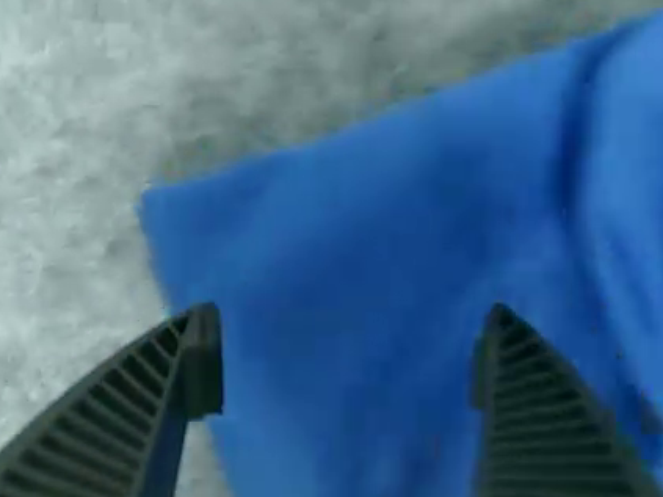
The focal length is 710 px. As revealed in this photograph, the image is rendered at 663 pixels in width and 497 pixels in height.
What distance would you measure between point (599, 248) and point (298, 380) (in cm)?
7.2

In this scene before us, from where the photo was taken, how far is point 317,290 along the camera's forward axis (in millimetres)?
157

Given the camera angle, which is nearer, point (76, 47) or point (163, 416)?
point (163, 416)

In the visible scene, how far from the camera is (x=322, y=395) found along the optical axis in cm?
15.8

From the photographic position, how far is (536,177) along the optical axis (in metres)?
0.165

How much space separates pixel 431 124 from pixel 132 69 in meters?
0.071

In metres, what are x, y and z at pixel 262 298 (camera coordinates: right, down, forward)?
(-0.015, 0.011, 0.154)

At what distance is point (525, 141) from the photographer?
16.4 centimetres

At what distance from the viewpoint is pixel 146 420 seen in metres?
0.099

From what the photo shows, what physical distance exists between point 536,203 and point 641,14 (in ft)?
0.180

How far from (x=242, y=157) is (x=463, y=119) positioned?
5.1cm

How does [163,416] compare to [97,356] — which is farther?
[97,356]

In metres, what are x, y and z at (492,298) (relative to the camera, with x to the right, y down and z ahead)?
(0.036, 0.011, 0.164)

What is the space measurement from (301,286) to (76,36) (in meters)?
0.080

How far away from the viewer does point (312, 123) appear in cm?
16.8

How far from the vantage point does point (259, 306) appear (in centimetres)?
15.3

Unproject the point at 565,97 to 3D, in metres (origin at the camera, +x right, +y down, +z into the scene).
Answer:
(0.053, -0.034, 0.165)

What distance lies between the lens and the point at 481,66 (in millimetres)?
173

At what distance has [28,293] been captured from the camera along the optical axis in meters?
0.160

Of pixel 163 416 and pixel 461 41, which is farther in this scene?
pixel 461 41

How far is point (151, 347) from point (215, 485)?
0.063 m
